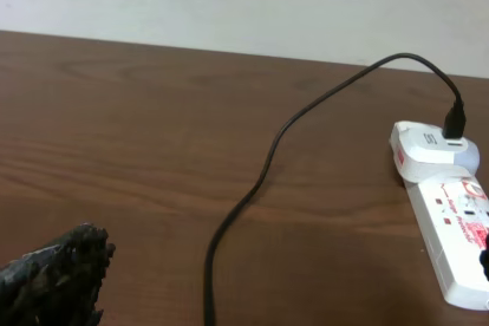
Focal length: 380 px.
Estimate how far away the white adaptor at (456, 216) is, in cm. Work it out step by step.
Physical size ≈ 15.4 cm
Endpoints: (425, 124), (487, 309)
Size in the image = √((487 - 425)² + (309 - 124)²) = 195 px
Distance from the camera = focal length · physical size / size in the image = 380 · 15.4 / 195 = 30.0 cm
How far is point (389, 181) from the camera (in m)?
0.37
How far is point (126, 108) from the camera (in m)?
0.45
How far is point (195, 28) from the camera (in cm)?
60.0
